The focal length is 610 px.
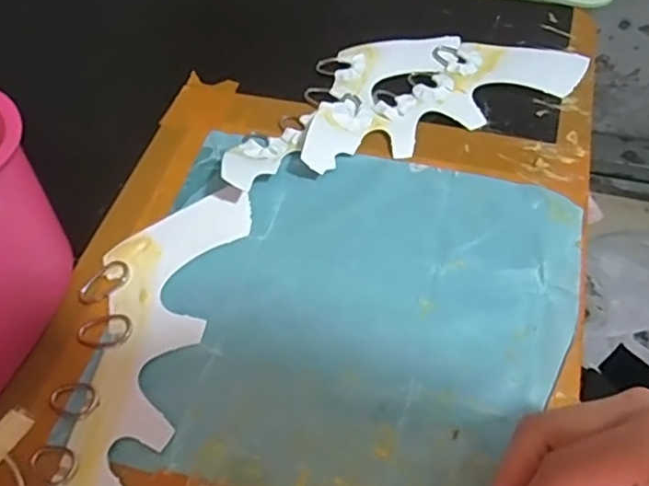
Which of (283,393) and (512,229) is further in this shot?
(512,229)

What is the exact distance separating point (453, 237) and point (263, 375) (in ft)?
0.480

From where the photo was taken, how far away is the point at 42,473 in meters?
0.349

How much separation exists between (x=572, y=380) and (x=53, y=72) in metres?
0.487

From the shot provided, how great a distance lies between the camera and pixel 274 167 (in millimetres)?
426

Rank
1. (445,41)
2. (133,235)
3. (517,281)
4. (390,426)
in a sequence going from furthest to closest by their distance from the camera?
1. (445,41)
2. (133,235)
3. (517,281)
4. (390,426)

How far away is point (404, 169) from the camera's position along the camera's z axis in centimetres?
43.1

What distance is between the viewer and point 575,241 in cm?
38.9

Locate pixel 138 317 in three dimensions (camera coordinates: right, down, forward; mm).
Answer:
(-112, 44, 390)

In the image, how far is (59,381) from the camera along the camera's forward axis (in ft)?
1.230

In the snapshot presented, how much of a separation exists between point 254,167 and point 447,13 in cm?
23.7

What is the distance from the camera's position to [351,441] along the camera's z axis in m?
0.341

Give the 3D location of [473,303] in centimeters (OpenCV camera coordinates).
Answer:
(9.2, 3.6, 37.6)

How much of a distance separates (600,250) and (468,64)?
2.547 ft

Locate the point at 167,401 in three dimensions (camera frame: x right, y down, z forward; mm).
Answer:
(-87, 87, 363)

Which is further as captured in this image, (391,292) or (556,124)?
(556,124)

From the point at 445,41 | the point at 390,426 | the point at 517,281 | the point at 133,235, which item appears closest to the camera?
the point at 390,426

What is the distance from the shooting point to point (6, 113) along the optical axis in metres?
0.328

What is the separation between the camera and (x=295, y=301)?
389 mm

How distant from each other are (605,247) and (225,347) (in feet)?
3.141

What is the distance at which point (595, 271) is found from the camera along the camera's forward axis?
42.58 inches

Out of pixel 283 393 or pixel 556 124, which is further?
pixel 556 124

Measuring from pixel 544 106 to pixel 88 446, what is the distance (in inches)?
14.83
